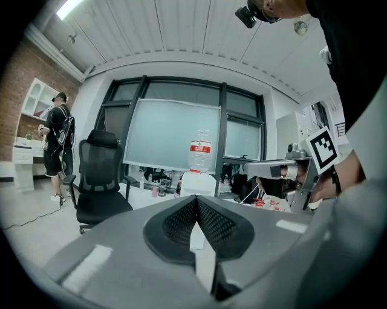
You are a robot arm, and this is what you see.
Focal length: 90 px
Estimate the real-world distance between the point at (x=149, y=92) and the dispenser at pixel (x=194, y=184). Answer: 1.9 m
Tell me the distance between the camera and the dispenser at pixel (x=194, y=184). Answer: 0.7 m
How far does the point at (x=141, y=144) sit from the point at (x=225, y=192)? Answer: 1.7 m
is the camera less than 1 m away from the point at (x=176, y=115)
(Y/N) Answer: N
